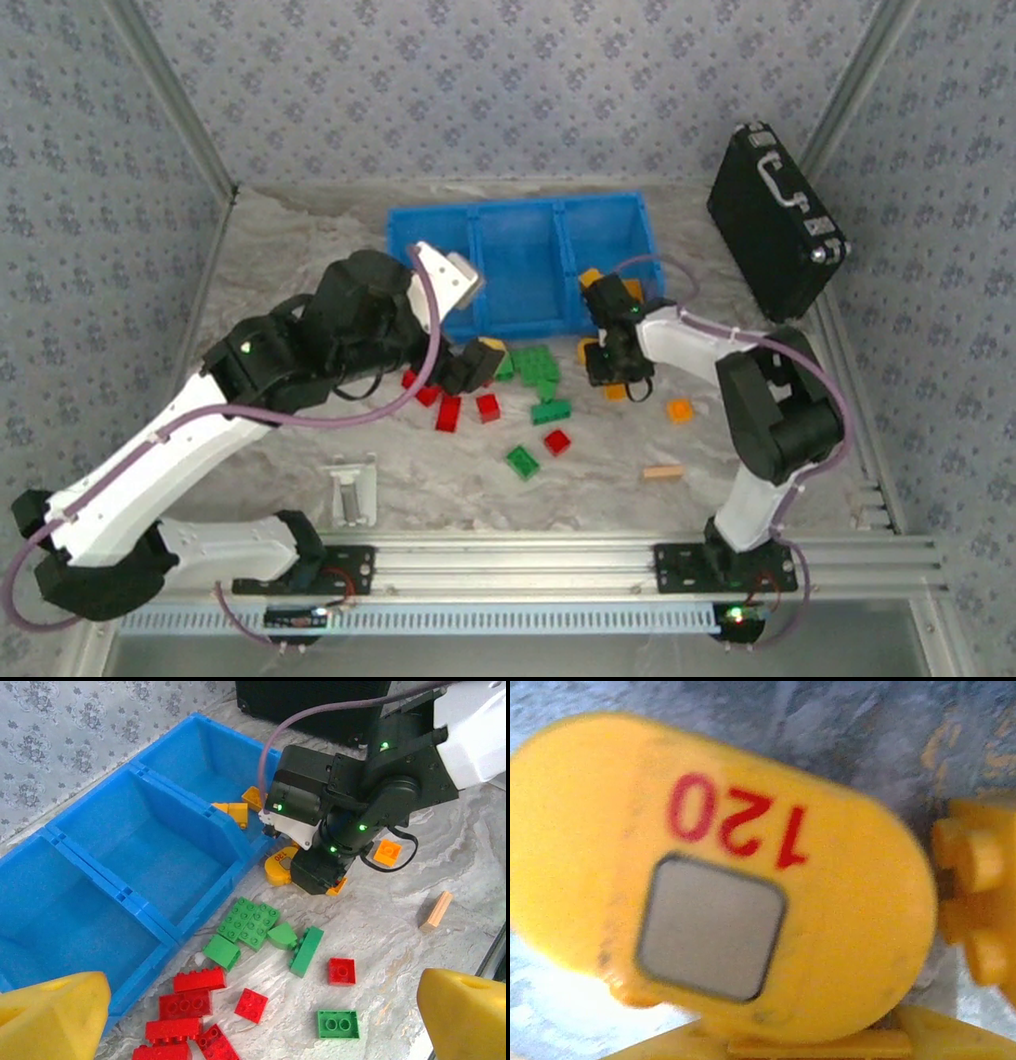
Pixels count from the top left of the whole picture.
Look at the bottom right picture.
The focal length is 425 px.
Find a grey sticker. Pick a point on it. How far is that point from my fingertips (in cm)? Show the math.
Where the fingertips would meet: pixel (819, 1031), depth ≈ 9.3 cm
Grey sticker: pixel (711, 925), depth ≈ 5.8 cm
Forward = object depth − fingertip depth = 5.8 − 9.3 = -3.5 cm
Right of the fingertips ≈ -1.5 cm
Down from the fingertips ≈ -2.8 cm
Total distance = √(forward² + right² + down²) = √((-3.5)² + (-1.5)² + (-2.8)²) = 4.7 cm
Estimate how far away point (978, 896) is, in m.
0.071
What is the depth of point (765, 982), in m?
0.060
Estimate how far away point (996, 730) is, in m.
0.082
